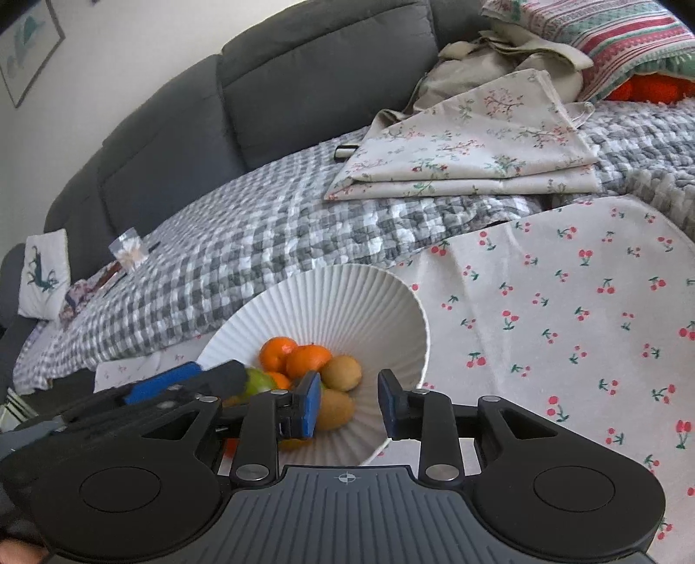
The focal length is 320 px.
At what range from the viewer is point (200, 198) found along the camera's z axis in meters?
0.763

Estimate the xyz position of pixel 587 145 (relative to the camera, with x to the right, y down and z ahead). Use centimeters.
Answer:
(24.4, -15.7, 23.5)

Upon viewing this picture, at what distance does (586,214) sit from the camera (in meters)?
0.222

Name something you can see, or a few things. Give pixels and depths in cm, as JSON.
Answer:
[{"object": "folded floral fabric", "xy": [469, 148], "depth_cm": 33.3}, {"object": "cherry-print cloth", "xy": [565, 326], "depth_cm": 18.7}, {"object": "white bowl", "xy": [391, 313], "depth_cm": 23.3}]

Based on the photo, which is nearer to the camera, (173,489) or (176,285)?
(173,489)

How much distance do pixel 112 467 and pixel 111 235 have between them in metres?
1.208

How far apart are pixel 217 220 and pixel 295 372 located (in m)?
0.390

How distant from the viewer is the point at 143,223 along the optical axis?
2.847ft

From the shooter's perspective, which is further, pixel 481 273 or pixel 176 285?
pixel 176 285

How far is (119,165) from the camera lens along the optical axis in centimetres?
82.4

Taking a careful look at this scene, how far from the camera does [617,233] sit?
0.637 ft

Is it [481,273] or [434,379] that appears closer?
[434,379]

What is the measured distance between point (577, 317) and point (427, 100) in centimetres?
44.3

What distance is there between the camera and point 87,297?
728 mm

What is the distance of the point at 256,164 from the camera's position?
76.9 centimetres

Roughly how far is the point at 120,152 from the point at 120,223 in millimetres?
249

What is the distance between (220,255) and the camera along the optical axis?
38.5cm

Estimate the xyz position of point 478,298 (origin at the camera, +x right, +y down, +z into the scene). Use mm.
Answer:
(104, -2, 245)
